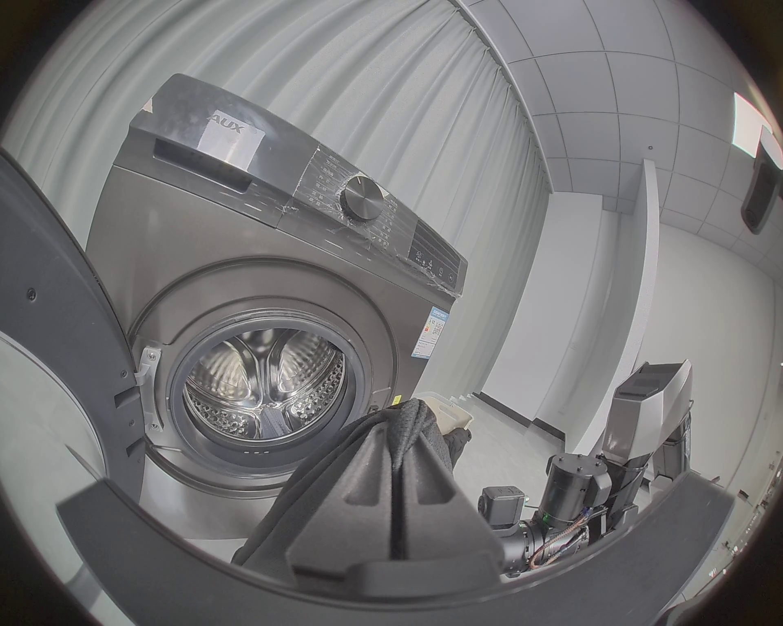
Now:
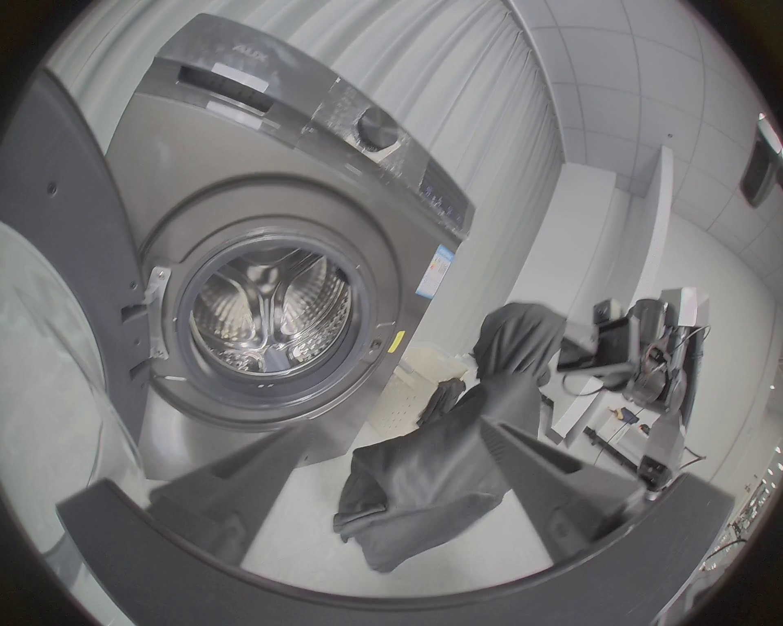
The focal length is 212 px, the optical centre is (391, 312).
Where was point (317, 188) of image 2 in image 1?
[304, 267]
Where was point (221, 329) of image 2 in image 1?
[217, 386]
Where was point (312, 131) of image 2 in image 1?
[294, 209]
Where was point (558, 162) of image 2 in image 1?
[545, 193]
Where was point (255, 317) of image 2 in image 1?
[250, 376]
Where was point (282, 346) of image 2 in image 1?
[278, 405]
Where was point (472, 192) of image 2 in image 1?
[463, 236]
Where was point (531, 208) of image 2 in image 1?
[523, 244]
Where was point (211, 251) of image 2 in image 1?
[200, 333]
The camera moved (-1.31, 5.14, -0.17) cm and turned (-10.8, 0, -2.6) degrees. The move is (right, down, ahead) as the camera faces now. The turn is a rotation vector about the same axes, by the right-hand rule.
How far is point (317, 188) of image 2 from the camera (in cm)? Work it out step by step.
Match in image 1: (304, 267)
Lens distortion: too large to triangulate
Estimated depth ≈ 24.4 cm
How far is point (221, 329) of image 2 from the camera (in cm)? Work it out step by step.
Match in image 1: (217, 386)
Lens distortion: too large to triangulate
Estimated depth ≈ 47.0 cm
